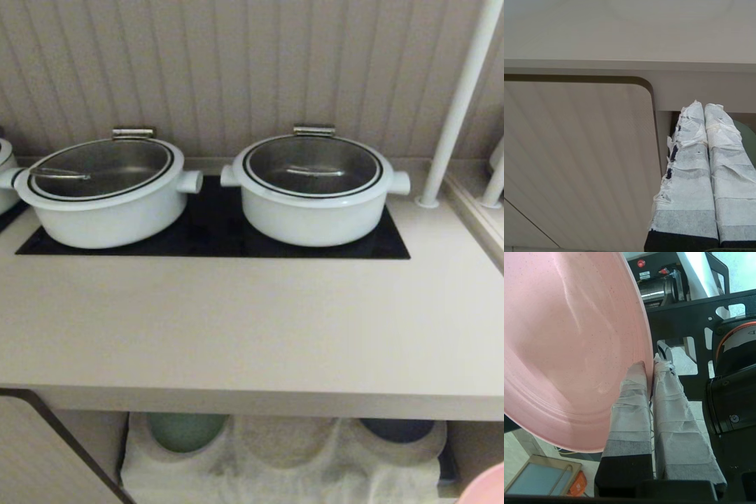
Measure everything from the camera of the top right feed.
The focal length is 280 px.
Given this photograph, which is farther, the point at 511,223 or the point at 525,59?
the point at 511,223

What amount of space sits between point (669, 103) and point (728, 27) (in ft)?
0.435

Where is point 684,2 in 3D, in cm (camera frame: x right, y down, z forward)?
(8.3, -18.9, 41.6)

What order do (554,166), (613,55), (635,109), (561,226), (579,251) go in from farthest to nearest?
(579,251) > (561,226) > (554,166) > (635,109) > (613,55)

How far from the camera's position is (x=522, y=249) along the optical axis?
1118 millimetres

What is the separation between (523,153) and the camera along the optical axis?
1.751 feet

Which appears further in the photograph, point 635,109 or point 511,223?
point 511,223

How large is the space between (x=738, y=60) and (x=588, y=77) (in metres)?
0.191

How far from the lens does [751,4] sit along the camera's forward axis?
392mm

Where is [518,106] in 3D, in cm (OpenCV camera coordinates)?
(-15.8, -2.8, 43.5)

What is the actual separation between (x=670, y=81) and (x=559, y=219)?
22.47 inches

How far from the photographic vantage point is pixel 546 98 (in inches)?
16.15

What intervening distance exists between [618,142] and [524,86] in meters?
0.158

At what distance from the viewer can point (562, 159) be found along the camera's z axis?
0.532 metres

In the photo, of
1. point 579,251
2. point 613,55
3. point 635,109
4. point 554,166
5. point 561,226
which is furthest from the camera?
point 579,251

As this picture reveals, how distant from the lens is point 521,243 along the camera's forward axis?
102.1 cm

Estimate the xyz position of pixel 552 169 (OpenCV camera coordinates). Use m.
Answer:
(-0.145, 0.085, 0.566)

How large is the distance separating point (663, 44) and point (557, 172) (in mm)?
349

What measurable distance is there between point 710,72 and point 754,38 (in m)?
0.078

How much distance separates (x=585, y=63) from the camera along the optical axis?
355mm

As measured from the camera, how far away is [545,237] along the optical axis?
36.30 inches

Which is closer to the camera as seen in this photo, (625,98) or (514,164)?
(625,98)

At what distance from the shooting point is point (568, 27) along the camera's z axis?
1.331ft
